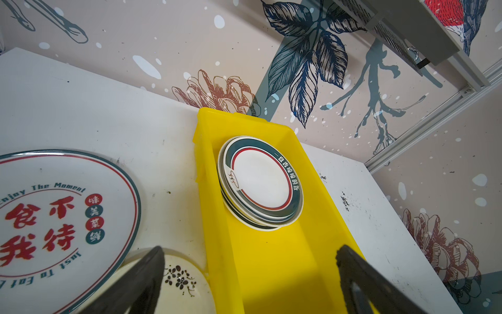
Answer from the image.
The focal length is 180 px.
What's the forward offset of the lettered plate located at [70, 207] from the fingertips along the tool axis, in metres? 0.122m
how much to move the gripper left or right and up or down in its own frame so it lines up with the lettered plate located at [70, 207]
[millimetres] left by 238mm, down by 79mm
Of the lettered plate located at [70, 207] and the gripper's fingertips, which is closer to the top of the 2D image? the lettered plate located at [70, 207]
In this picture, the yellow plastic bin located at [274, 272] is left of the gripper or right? right
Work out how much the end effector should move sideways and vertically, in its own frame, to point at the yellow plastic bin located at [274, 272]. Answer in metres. right by 0.045m, down by 0.220m
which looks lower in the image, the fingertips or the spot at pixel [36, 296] the spot at pixel [36, 296]
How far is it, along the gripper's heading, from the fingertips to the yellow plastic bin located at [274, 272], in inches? 4.9in
